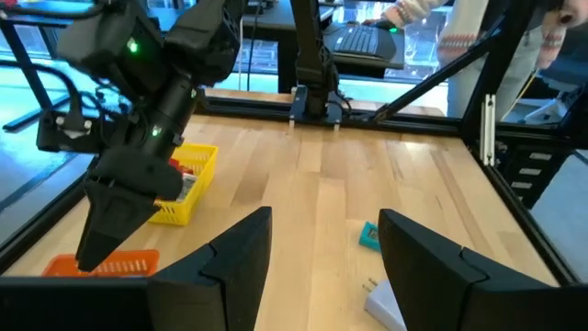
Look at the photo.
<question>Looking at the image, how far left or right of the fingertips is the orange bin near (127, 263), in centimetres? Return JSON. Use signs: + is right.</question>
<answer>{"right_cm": -20.5}</answer>
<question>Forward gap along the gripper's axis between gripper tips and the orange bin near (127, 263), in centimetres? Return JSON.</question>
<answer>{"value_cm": 18.3}</answer>
